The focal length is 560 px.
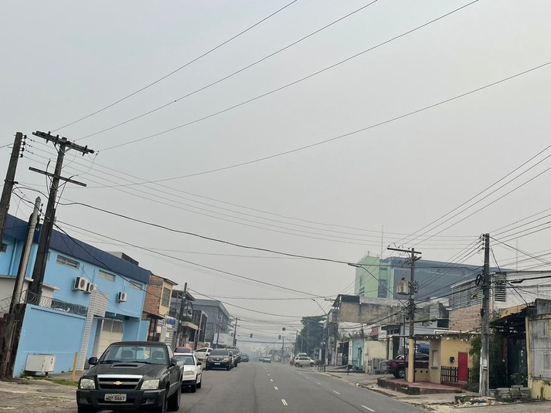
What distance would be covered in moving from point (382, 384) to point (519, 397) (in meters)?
13.1

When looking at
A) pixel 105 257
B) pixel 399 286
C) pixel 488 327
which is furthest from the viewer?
pixel 399 286

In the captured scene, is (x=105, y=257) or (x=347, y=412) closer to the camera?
(x=347, y=412)

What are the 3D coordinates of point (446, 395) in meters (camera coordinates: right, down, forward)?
(8.52, 9.45, 26.97)

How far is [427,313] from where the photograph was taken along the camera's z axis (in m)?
68.3

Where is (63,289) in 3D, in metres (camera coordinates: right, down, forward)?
(-12.18, 4.81, 32.95)

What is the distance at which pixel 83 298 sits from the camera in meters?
35.0

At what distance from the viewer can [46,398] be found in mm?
15626

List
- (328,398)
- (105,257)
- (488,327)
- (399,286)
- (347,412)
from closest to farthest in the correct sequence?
(347,412) → (328,398) → (488,327) → (105,257) → (399,286)

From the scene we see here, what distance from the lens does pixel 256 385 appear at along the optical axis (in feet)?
86.1

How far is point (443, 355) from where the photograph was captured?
113 ft

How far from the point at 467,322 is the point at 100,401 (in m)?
38.0

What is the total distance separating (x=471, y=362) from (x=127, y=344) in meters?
22.8

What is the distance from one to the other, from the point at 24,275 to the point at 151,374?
1103 centimetres

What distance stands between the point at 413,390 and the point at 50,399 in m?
18.9

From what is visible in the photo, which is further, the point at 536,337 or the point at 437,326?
the point at 437,326

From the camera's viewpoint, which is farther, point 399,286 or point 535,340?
point 399,286

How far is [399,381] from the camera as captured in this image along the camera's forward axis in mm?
35100

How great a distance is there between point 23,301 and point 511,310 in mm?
23736

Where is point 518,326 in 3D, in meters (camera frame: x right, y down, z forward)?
(12.34, 6.09, 27.46)

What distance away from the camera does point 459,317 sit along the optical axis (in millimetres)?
45188

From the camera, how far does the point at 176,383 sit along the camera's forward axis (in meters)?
14.2

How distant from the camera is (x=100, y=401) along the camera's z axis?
446 inches
